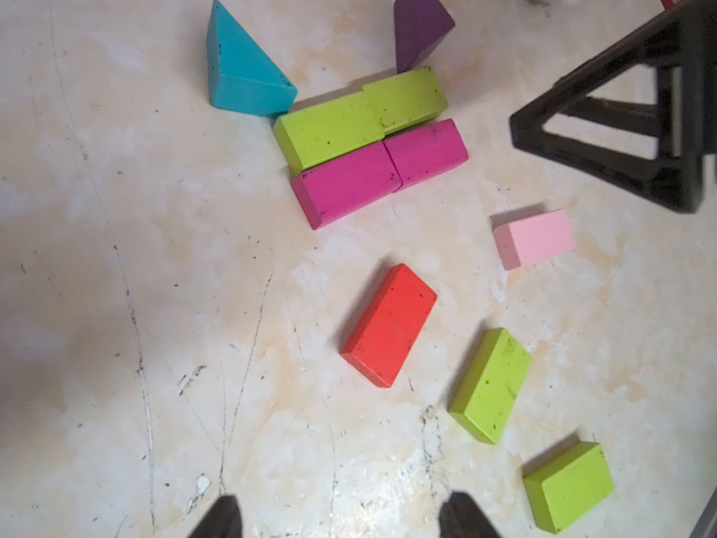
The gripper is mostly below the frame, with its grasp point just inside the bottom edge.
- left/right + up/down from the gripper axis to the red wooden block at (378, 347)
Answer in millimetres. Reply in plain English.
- Aligning the claw with the red wooden block at (378, 347) in the gripper frame takes 20 mm to the right and 49 mm down.
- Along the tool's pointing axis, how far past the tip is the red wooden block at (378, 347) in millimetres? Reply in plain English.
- Only counting the approach direction, the red wooden block at (378, 347) is forward of the fingertip plane by 127 mm.
